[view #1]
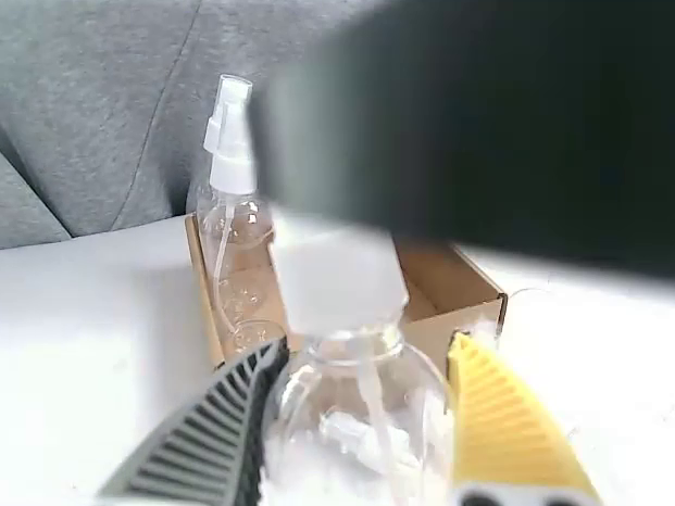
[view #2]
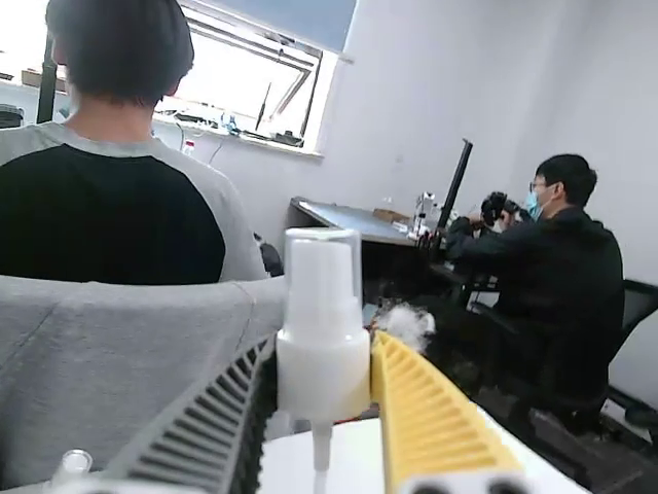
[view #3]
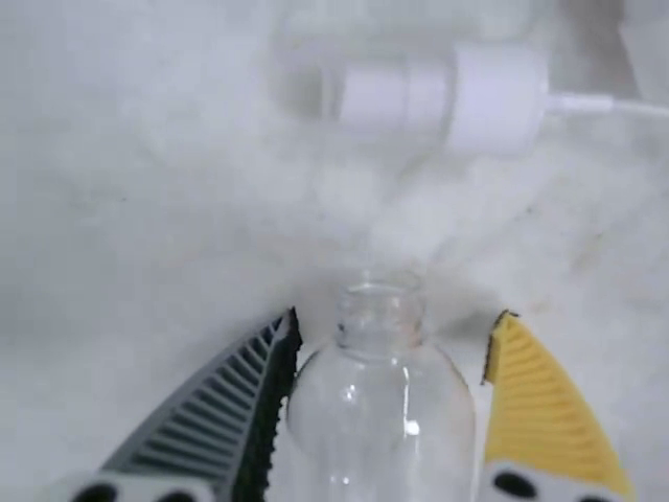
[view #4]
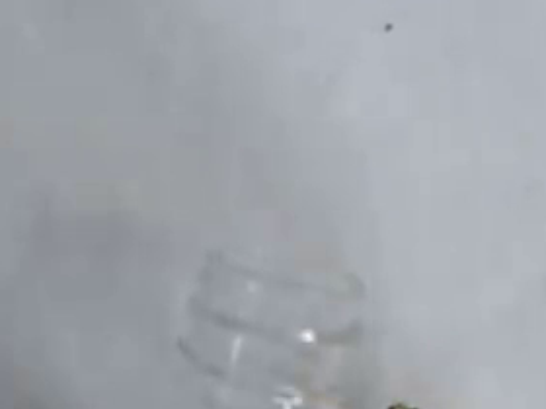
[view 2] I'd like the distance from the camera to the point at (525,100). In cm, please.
Somewhere near 318.8cm.
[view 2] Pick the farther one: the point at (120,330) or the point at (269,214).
I'd go with the point at (269,214).
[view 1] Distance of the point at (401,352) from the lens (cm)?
Roughly 10.4cm from the viewpoint.
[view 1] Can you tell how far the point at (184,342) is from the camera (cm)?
Close to 30.3cm.
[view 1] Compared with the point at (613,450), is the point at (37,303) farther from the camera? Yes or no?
yes
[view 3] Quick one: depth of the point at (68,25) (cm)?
Maybe 11.2cm.
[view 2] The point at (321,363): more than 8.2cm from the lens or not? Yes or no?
yes
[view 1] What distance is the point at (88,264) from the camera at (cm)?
It's 37.9cm away.
